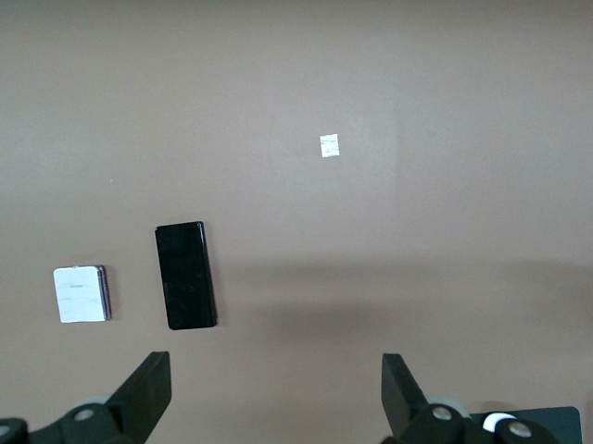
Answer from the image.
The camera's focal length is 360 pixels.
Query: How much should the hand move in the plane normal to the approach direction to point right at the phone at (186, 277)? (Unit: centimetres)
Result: Left by 15.6 centimetres, down by 4.5 centimetres.
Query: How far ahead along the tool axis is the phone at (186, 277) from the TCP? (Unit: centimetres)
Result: ~36.2 centimetres.
